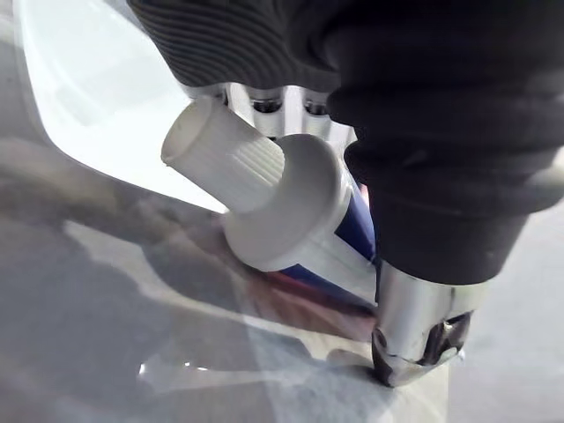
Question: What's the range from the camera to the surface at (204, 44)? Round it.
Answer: 8 cm

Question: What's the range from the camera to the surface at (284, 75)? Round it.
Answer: 9 cm

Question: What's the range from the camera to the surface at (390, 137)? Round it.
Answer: 7 cm

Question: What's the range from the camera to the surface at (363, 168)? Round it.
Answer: 8 cm

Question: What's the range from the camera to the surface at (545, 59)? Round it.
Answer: 5 cm

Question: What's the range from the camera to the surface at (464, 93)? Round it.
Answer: 6 cm

